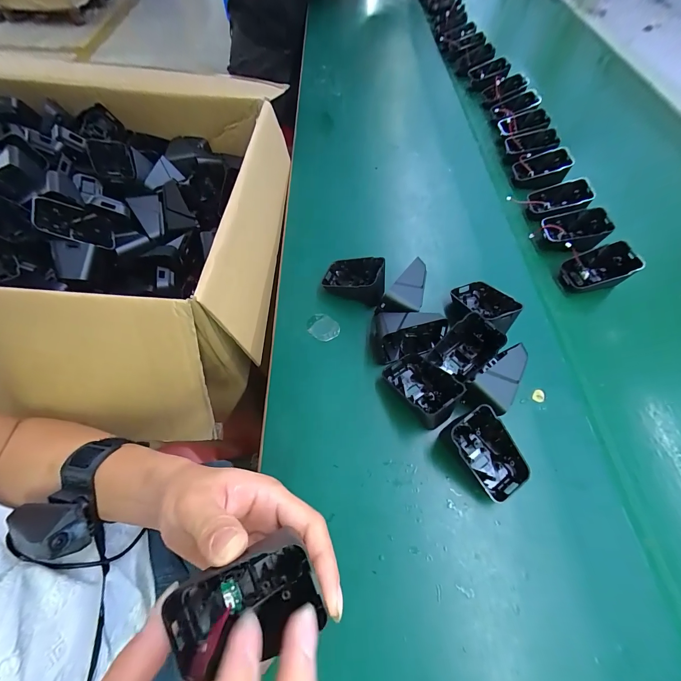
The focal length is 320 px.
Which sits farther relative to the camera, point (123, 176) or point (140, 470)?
point (123, 176)

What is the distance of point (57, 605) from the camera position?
0.812ft

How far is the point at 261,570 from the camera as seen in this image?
0.165m

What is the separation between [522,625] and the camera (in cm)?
21.8

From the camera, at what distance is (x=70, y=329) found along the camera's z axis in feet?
0.943

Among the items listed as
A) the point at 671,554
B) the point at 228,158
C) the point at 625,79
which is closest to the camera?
the point at 671,554

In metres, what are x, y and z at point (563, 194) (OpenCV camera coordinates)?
(0.294, -0.191, 0.420)

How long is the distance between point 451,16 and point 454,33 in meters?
0.028

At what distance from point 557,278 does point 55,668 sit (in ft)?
1.926

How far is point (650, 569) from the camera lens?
0.238 meters

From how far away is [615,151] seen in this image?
3.823 ft

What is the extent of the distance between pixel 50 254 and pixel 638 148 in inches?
66.06

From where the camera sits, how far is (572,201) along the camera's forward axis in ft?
1.361

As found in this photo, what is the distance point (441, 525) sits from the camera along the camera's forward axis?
25.0 cm

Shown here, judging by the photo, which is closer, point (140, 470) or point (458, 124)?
point (140, 470)

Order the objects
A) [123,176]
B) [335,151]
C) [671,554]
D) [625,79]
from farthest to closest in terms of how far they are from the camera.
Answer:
[625,79], [335,151], [123,176], [671,554]

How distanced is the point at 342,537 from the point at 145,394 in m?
0.238

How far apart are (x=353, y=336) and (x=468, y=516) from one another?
0.190 metres

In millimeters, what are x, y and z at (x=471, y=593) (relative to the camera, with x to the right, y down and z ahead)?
(95, 183, 227)

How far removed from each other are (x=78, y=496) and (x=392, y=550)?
25.2 cm

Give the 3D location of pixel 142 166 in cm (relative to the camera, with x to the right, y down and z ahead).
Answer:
(-27.2, -23.8, 44.0)

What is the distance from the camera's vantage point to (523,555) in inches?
9.34

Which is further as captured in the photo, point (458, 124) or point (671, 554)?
point (458, 124)
